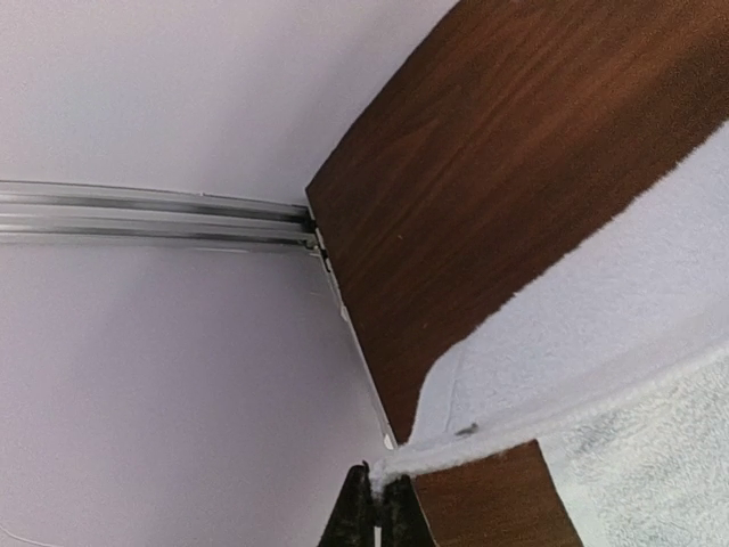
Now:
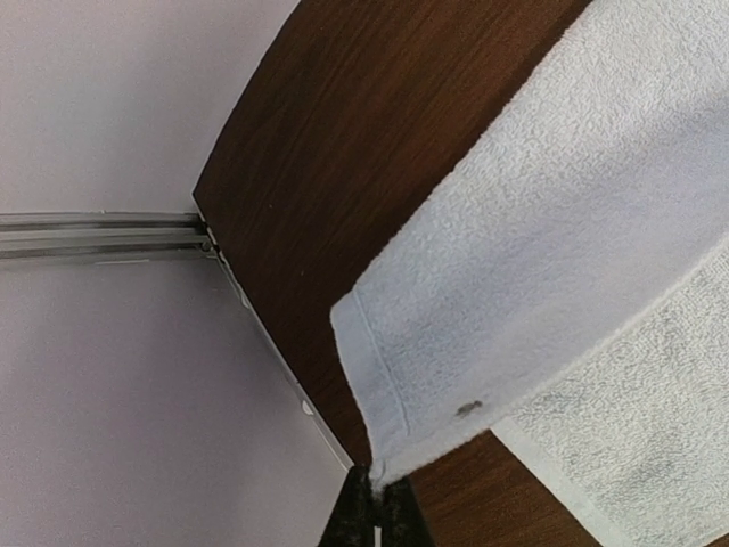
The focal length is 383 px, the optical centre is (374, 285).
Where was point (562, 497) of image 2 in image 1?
out of view
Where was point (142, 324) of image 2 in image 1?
[230, 326]
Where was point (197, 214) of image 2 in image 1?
[306, 209]
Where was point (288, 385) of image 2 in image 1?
[373, 413]
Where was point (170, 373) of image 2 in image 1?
[252, 385]
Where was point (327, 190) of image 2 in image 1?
[475, 243]
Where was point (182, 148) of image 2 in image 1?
[302, 139]
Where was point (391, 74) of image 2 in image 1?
[579, 124]
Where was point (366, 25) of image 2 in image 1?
[551, 49]
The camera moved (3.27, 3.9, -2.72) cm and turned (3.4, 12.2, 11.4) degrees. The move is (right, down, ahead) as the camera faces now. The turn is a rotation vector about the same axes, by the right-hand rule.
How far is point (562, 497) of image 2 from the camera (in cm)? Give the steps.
Same point in image 1: out of view, so can't triangulate
Estimated depth ≈ 14.7 cm
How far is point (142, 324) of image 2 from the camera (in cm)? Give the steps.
Same point in image 1: (230, 326)
Lens distortion: too large to triangulate
Estimated depth ≈ 25.9 cm
